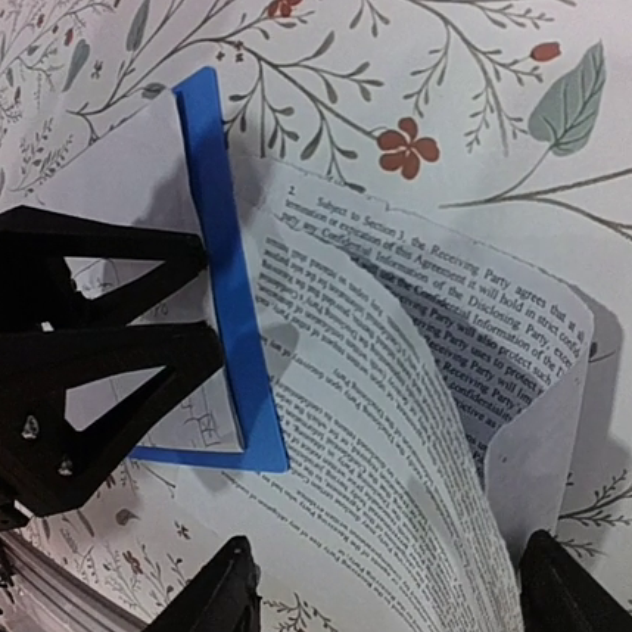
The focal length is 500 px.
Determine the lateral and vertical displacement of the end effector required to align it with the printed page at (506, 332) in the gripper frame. Shift 1.3 in right and 0.9 in up.
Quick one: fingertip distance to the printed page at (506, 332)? Close to 2.8 in.
